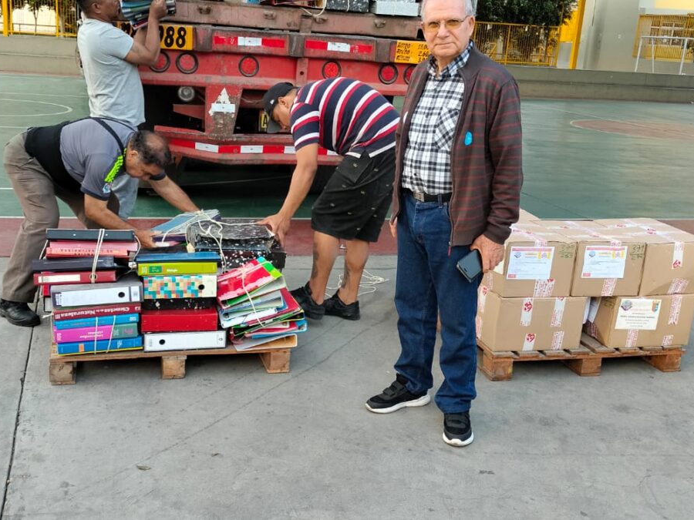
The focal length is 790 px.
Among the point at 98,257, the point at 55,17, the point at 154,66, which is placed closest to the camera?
the point at 98,257

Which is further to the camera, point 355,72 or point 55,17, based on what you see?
point 55,17

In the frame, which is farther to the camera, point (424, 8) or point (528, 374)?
point (528, 374)

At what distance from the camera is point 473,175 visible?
3.38m

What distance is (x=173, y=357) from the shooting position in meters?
4.24

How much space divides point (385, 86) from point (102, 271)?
4.13 m

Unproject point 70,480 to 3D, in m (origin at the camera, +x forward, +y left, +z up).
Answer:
(3.26, 1.15, -0.92)

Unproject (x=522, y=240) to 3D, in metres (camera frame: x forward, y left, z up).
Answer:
(4.45, -0.98, 0.11)

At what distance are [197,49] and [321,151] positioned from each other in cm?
156

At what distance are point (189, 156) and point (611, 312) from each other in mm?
4187

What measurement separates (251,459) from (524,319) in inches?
71.9

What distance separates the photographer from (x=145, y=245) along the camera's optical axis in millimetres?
4533

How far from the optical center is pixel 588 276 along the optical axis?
4.57 metres

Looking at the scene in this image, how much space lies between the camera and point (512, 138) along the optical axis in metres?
3.33

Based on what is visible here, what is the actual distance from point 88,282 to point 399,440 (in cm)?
182

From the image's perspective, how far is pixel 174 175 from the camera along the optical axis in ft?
25.9

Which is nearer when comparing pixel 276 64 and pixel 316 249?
pixel 316 249

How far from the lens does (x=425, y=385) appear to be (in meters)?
4.11

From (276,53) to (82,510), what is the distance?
16.1ft

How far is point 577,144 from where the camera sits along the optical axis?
1418 cm

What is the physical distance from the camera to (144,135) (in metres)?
4.43

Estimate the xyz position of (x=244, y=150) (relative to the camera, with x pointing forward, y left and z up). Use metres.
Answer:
(7.25, 0.95, 1.01)

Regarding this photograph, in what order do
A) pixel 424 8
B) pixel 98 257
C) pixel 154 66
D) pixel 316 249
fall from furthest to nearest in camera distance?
pixel 154 66 > pixel 316 249 > pixel 98 257 > pixel 424 8
